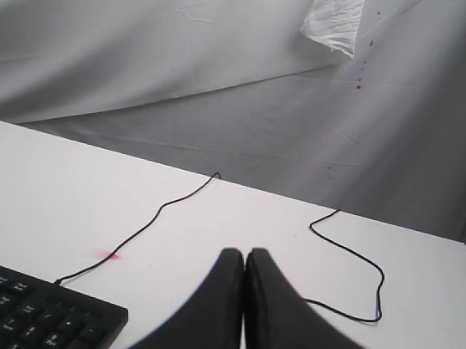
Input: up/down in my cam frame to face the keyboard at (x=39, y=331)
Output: Down
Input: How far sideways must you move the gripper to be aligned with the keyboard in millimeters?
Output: 156 mm left
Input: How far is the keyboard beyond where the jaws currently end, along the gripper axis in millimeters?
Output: 167 mm
